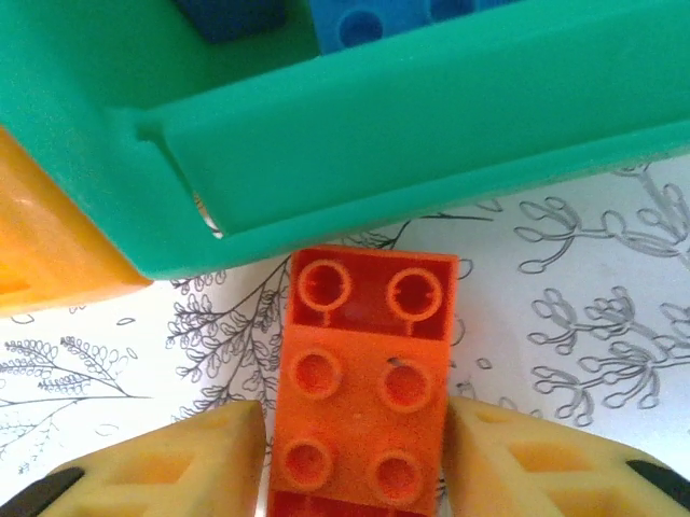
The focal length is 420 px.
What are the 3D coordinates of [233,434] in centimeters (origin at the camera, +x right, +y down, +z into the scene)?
(-2.0, 3.1, 7.3)

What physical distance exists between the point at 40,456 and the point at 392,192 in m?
0.11

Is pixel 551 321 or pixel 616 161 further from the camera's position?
pixel 551 321

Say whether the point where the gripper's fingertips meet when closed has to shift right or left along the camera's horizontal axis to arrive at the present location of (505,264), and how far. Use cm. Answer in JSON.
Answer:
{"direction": "right", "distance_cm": 3.4}

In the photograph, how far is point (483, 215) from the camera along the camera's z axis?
9.5 centimetres

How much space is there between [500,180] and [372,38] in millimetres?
37

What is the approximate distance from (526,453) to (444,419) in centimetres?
1.6

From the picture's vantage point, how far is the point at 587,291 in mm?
92

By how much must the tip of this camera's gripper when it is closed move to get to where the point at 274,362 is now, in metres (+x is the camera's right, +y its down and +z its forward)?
(-0.019, -0.011, 0.006)

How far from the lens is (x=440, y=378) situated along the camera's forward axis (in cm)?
7.5

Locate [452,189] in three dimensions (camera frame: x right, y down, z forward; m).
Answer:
(0.015, -0.010, 0.062)

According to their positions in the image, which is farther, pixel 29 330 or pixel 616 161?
pixel 29 330

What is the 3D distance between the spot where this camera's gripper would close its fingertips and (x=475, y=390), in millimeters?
28

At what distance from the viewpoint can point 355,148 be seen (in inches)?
2.26

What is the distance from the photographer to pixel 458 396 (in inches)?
3.71

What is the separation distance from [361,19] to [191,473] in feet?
0.27

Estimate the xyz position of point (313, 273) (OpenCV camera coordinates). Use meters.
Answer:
(-0.007, 0.003, 0.079)

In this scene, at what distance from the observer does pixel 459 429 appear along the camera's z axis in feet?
0.25

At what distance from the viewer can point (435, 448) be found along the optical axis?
75 millimetres

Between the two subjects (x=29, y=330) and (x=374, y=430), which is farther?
(x=29, y=330)

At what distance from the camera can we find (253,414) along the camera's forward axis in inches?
3.23

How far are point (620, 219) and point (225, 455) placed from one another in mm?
92

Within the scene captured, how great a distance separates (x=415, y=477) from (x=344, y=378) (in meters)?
0.02

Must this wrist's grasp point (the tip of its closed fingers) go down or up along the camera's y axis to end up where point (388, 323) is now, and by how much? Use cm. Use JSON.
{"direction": "up", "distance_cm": 2.3}

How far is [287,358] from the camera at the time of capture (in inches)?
3.09
